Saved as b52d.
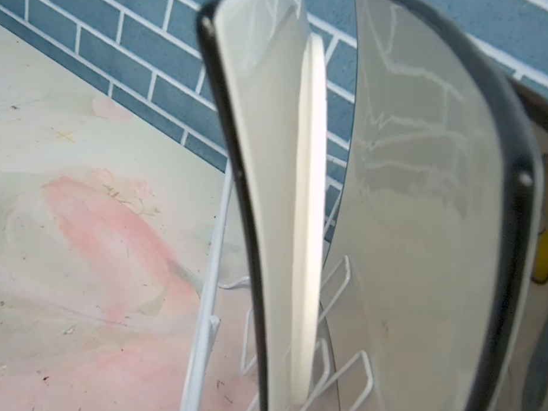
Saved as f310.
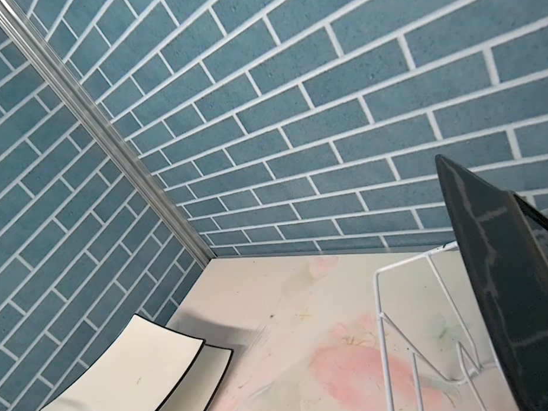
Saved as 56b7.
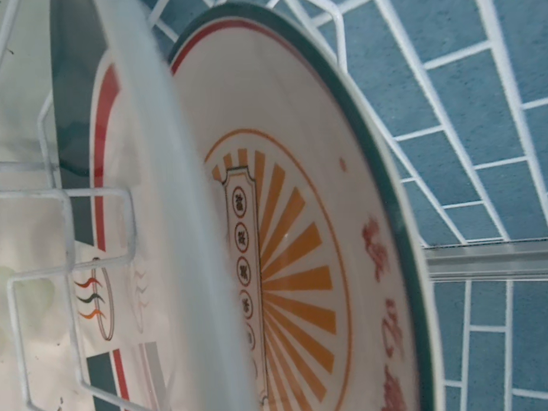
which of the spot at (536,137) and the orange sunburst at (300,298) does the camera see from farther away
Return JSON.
{"result": "spot at (536,137)"}
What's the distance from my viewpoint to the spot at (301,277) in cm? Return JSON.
{"result_cm": 14.1}
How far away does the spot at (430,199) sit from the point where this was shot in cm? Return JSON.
{"result_cm": 43.0}
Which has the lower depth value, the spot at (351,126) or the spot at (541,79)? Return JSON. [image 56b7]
{"result": "spot at (351,126)"}
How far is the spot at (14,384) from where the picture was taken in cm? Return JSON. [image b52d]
{"result_cm": 20.4}
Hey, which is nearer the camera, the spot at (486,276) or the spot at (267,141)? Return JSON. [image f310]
{"result": "spot at (486,276)"}
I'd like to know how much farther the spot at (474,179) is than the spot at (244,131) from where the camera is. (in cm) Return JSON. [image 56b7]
{"result_cm": 23.3}
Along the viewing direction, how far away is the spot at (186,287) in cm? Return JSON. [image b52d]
{"result_cm": 32.5}
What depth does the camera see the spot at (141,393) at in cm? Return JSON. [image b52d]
{"result_cm": 23.6}
